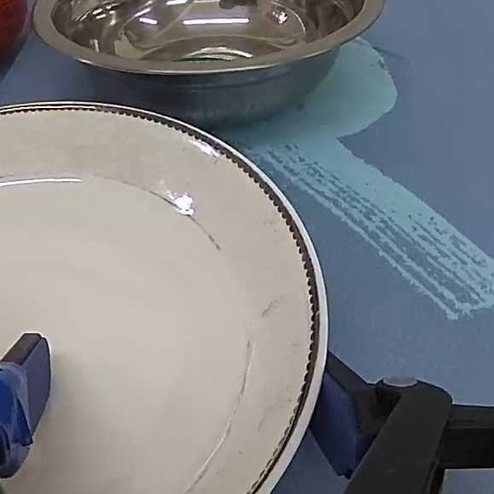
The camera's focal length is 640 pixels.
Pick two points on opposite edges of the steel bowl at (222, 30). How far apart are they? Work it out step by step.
Physical size ~ 12.5 cm
Edge pixels: (38, 34), (366, 29)
Apparent size = sqrt((366 - 38)**2 + (34 - 29)**2) = 328 px
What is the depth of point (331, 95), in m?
0.269
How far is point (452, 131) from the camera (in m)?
0.244
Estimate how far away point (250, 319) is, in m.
0.146
